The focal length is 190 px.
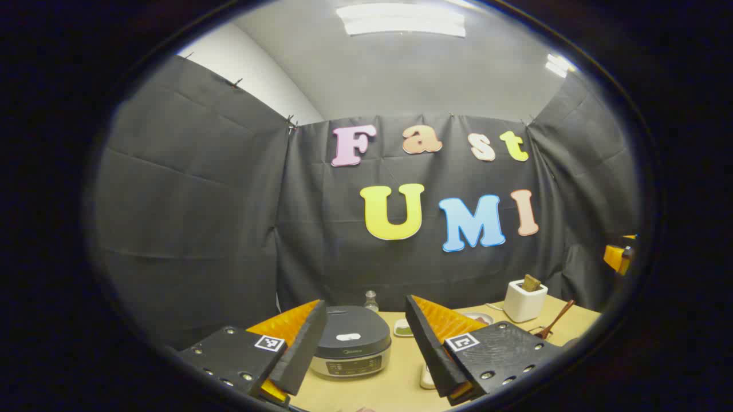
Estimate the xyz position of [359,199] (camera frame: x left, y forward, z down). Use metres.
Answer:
(0.044, 1.005, -0.054)

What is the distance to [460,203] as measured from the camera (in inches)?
35.75

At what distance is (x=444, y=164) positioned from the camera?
3.233ft

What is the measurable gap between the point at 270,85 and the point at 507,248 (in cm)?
262.5

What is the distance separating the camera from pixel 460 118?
3.476 ft

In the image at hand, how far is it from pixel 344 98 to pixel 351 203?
7.428 feet

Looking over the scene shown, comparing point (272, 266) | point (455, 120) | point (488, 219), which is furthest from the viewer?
point (455, 120)

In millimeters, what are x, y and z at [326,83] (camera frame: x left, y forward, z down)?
(568, 1914, -1965)

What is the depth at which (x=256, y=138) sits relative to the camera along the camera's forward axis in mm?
914

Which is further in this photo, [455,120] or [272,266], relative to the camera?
[455,120]

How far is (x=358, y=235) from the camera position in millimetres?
958

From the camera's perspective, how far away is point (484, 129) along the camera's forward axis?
1.002m

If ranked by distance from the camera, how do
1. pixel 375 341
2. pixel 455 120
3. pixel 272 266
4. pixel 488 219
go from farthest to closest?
pixel 455 120
pixel 272 266
pixel 488 219
pixel 375 341

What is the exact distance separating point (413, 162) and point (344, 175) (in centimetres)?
41.8

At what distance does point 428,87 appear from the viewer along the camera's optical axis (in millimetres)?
1857

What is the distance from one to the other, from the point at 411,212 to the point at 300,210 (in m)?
0.634

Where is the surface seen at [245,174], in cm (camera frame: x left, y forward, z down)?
(68.8, 84.6, -21.5)

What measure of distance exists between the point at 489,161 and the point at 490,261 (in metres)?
0.690

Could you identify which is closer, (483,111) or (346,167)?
(346,167)

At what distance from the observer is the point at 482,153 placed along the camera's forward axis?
95.7 cm

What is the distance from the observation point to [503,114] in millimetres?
1913

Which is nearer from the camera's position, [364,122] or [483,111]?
[364,122]

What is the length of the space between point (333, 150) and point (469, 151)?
0.878 m
